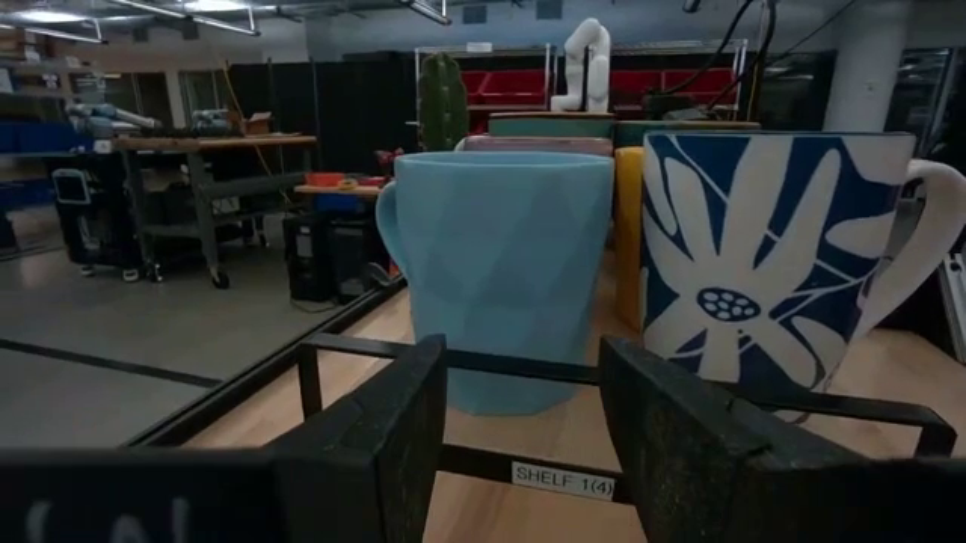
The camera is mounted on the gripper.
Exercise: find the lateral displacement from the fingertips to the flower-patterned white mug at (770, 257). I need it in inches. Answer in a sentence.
The side-to-side move that centers the gripper on the flower-patterned white mug at (770, 257) is 2.9 inches right.

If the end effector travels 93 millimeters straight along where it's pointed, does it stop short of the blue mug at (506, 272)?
No.

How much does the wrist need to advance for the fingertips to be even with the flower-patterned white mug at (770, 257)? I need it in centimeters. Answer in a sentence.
Looking down the gripper's axis, the fingertips are behind the flower-patterned white mug at (770, 257) by 4.2 centimeters.

